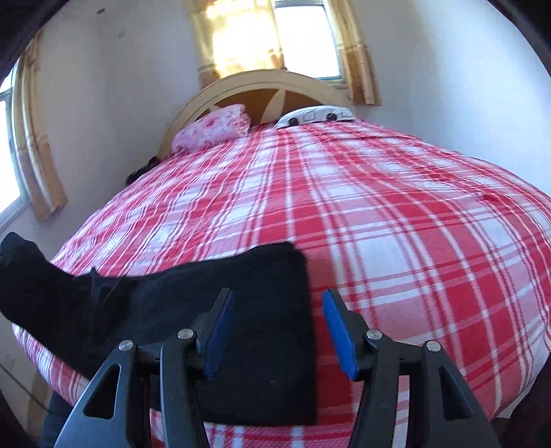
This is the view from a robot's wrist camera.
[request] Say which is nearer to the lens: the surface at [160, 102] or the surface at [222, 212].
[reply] The surface at [222, 212].
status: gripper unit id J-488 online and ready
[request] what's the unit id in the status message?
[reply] it's J-488
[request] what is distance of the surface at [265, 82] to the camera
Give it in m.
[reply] ~1.41 metres.
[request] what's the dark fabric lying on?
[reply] it's on a bed with a red and white patterned cover.
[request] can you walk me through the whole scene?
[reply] a black piece of fabric, which looks like clothing, is lying on a bed with a red and white patterned cover. two pillows sit by a curved wooden headboard, and there are curtained windows and pale walls around the room. two dark gripper fingers reach in from the bottom edge.
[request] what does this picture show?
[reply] it shows a bedroom with black fabric spread on a red and white bed, with a gripper's dark fingers in front of it.
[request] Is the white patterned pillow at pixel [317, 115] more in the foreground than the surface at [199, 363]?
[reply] No.
